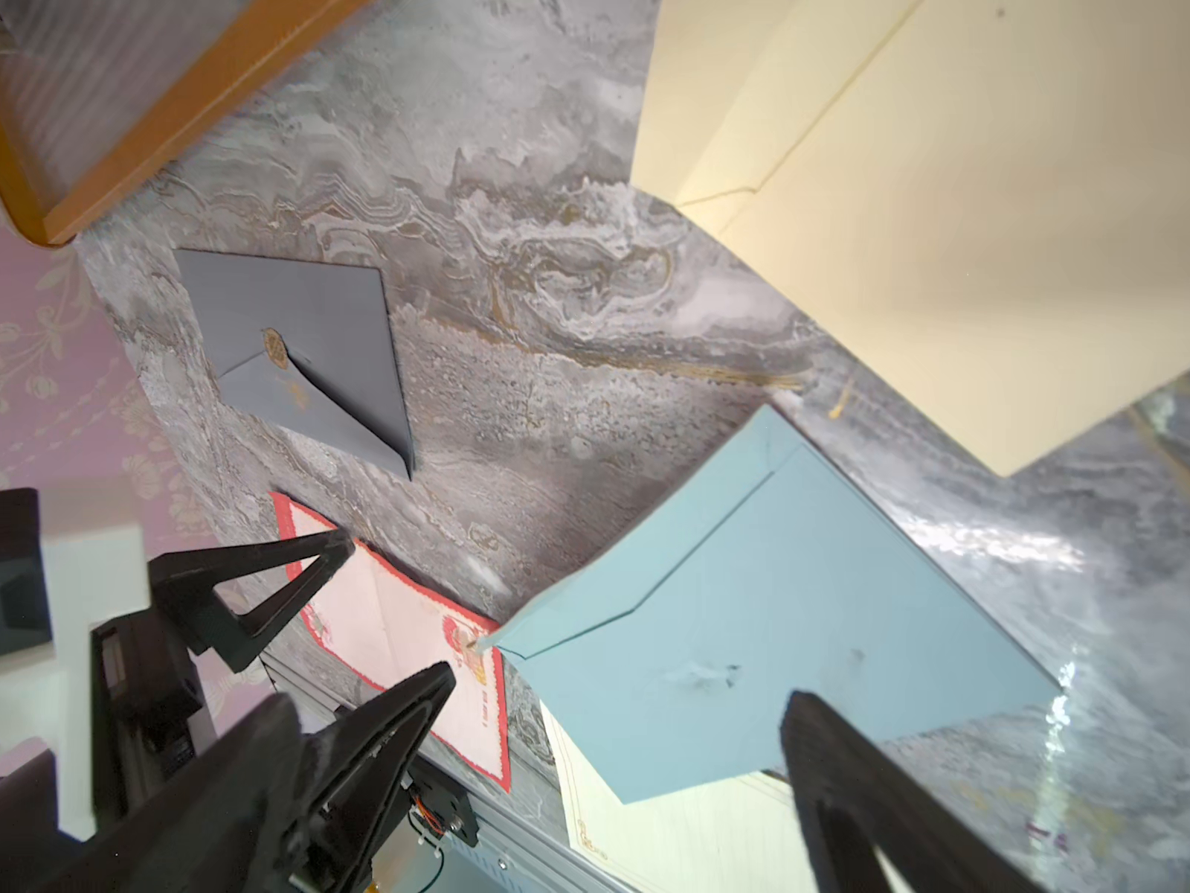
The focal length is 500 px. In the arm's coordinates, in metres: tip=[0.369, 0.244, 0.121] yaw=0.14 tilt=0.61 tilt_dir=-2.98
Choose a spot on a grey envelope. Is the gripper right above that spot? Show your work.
Grey envelope: at (334, 395)
Spot straight below the gripper: (719, 467)
Error right in the image: about -0.229 m
Error up in the image: about -0.030 m (as if seen from straight overhead; perspective puts the point's pixel above the landing spot)
Image right, in the arm's axes = (cos(yaw), sin(yaw)) = (cos(0.14), sin(0.14)) = (0.990, 0.140)
Image up, in the arm's axes = (-sin(yaw), cos(yaw)) = (-0.140, 0.990)
Move = error right * image right + error up * image up = -0.229 * (0.990, 0.140) + (-0.030) * (-0.140, 0.990) = (-0.223, -0.062) m
Target = tip + move = (0.369, 0.244) + (-0.223, -0.062) = (0.146, 0.182) m
Length of the move = sqrt((-0.223)^2 + (-0.062)^2) = 0.231 m
Lined up (within 0.02 m)? 0.231 >= 0.02, so no
